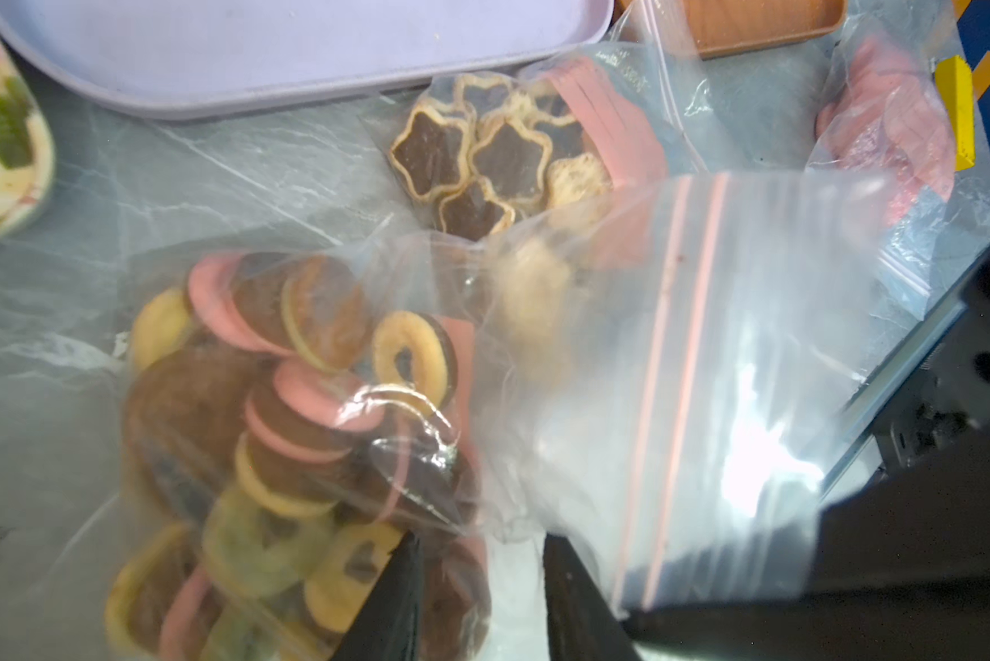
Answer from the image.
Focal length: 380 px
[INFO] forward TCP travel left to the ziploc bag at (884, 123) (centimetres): 20.5
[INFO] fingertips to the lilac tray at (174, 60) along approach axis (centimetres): 7.9
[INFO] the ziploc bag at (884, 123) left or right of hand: right
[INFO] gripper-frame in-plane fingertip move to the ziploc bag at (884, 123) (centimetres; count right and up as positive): (25.0, 9.1)
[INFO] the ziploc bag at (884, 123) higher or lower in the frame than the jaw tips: higher
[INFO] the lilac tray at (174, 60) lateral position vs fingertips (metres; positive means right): -0.096
